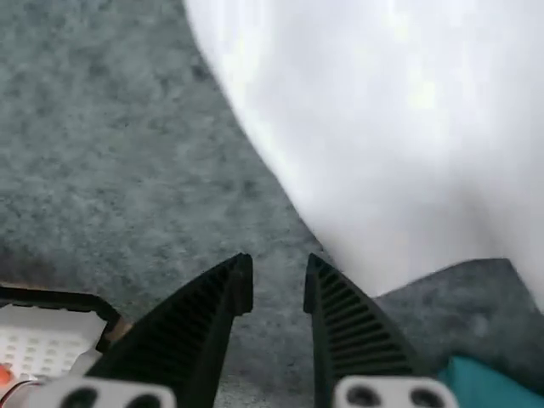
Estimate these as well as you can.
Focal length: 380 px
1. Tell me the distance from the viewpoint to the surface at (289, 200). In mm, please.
Approximately 144mm
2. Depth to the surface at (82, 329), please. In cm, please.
Approximately 18.1cm
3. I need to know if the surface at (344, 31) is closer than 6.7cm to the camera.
No
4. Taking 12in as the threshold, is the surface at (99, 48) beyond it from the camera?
No
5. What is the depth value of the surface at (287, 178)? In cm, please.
Approximately 14.0cm
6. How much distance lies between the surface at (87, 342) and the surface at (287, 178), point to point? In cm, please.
Approximately 12.7cm
